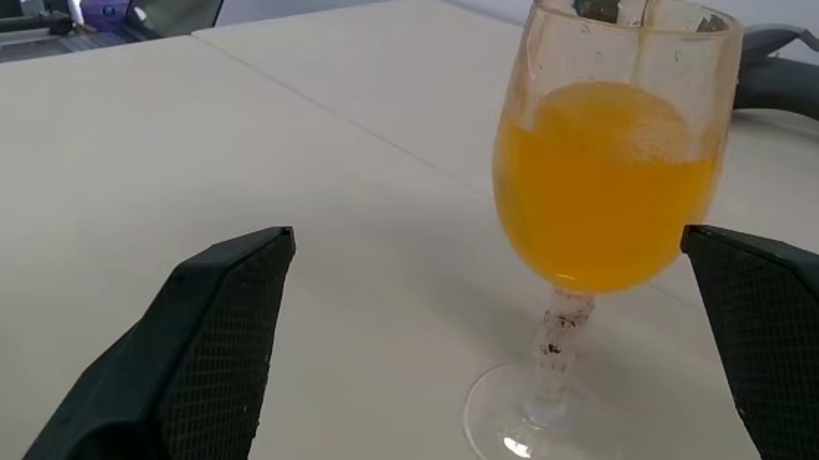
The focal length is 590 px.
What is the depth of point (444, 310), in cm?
30.9
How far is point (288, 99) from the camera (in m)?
0.541
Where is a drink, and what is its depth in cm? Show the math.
Pixel: (600, 187)
Edge pixels: (494, 168), (702, 205)
Size in pixels = √((702 - 494)² + (205 - 168)²) = 211 px
Physical size ≈ 6.2 cm
Depth = focal length · physical size / size in pixels = 590 · 6.2 / 211 = 17.3 cm
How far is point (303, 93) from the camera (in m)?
0.554
